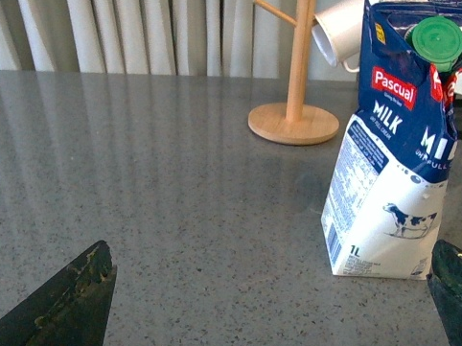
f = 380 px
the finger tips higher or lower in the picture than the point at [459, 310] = higher
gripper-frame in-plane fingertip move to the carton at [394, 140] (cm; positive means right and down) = (9.7, 3.9)
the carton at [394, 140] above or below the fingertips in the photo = above
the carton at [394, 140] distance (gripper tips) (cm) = 17.8
